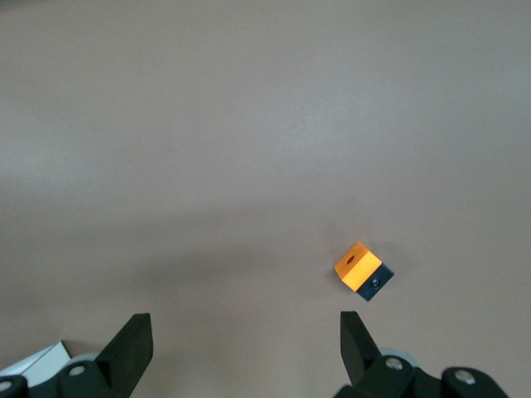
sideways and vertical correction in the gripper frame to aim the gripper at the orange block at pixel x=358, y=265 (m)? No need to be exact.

0.18 m right, 0.10 m down

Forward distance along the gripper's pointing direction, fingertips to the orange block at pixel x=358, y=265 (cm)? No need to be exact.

Approx. 39 cm

